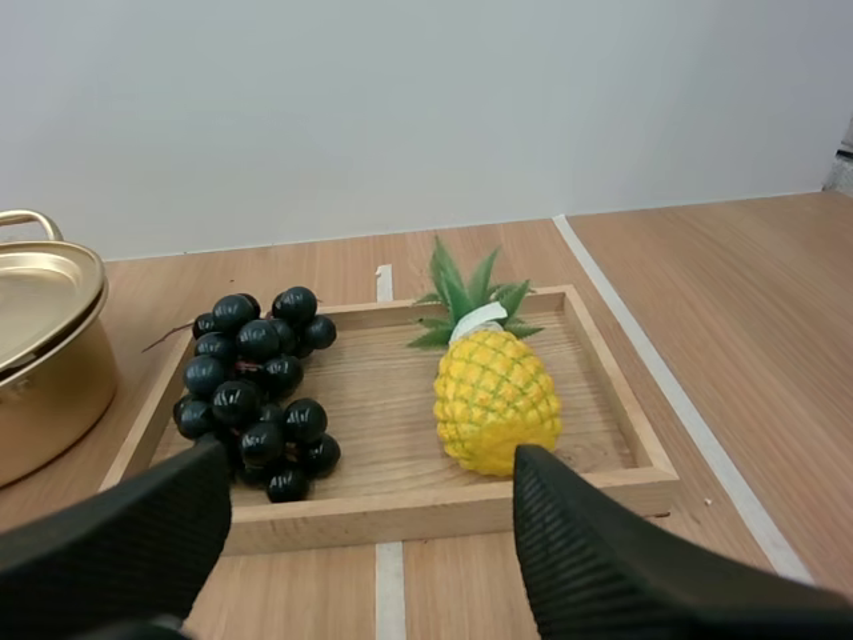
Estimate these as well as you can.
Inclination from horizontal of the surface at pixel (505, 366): 5 degrees
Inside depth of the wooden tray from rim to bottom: 1.6 centimeters
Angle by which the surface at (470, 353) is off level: 19 degrees
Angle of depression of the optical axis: 36 degrees
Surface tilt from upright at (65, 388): 14 degrees
